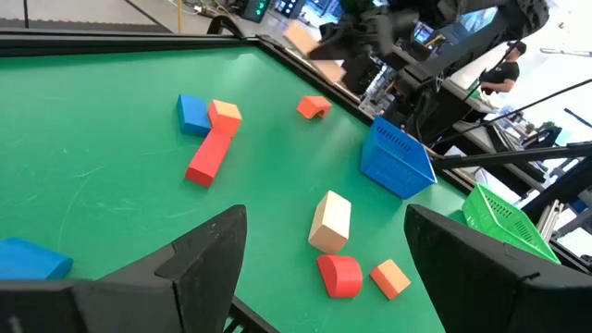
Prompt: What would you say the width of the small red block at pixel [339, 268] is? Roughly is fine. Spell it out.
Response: thirty-six millimetres

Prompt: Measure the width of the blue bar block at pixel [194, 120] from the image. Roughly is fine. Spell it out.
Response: thirty-one millimetres

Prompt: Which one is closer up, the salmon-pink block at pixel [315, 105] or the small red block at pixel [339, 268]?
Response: the small red block

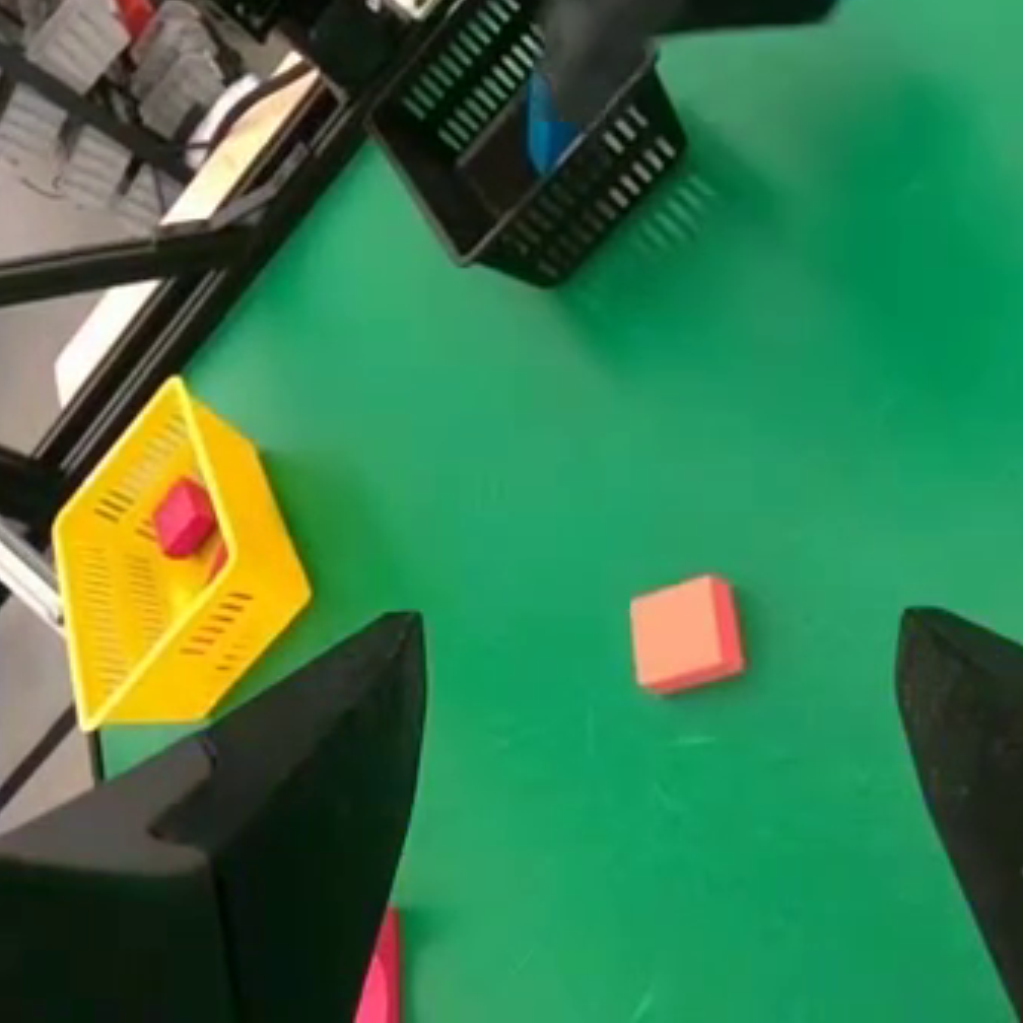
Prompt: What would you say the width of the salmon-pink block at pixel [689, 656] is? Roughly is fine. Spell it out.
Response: thirty-two millimetres

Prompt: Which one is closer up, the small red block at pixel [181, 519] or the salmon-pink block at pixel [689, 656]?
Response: the salmon-pink block

